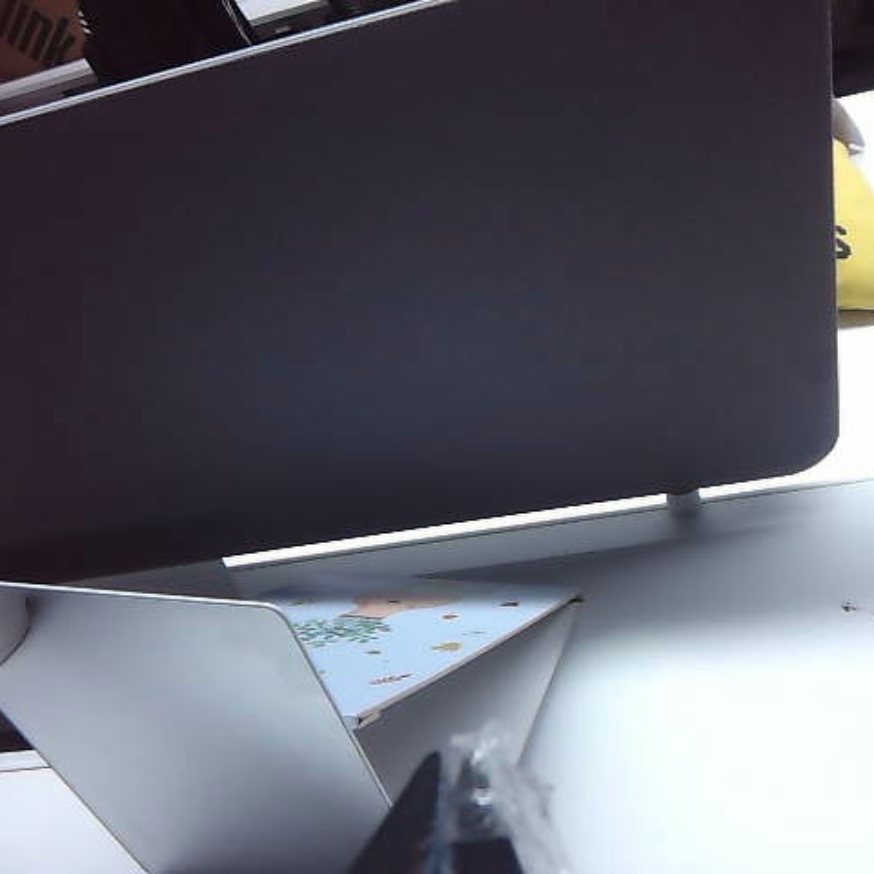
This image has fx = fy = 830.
Q: So how far away from us is the silver folded stand near (175, 731) in this picture? Answer in centimetres. A rough figure will do. Leave out the unit.
A: 34
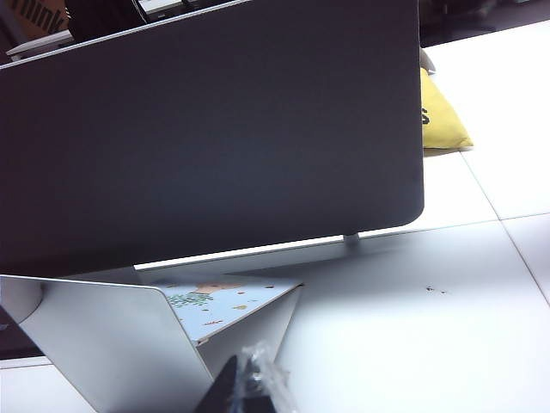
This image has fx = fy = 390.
Q: So how far away from us is the silver stand near (113, 345) in this picture? Answer in centimetres. A rough figure will do. Leave out the unit.
A: 34
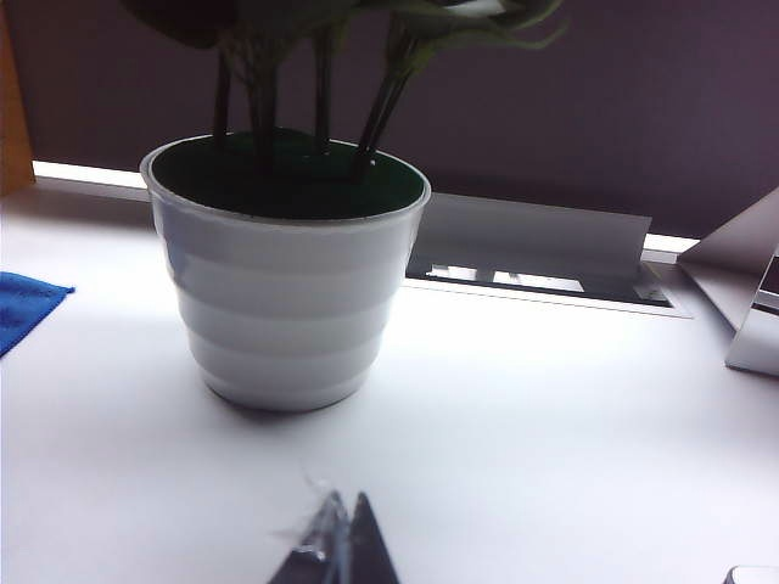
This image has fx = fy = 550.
Q: So how far away from us is the blue cloth near (21, 307) in this picture? Answer in centimetres. A rough figure will do. Leave out the unit.
A: 41
